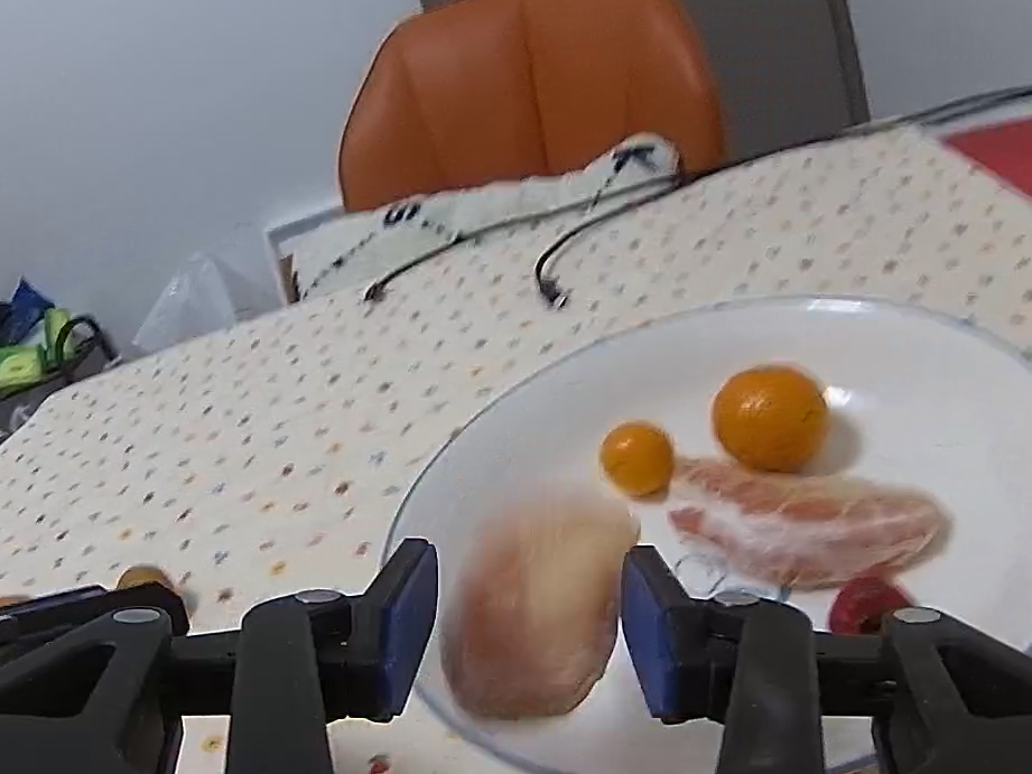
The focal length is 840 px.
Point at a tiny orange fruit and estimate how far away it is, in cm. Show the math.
Pixel: (635, 451)
Opposite edges: (637, 421), (637, 497)
Size in pixels = 497 - 421 = 76 px
True size ≈ 2.6 cm
Depth = focal length * true size / size in pixels = 840 * 2.6 / 76 = 28.7 cm
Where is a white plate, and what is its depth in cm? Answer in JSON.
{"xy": [935, 406], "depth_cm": 25.2}
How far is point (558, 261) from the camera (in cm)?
52.0
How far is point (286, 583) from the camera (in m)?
0.312
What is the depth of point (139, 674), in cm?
7.5
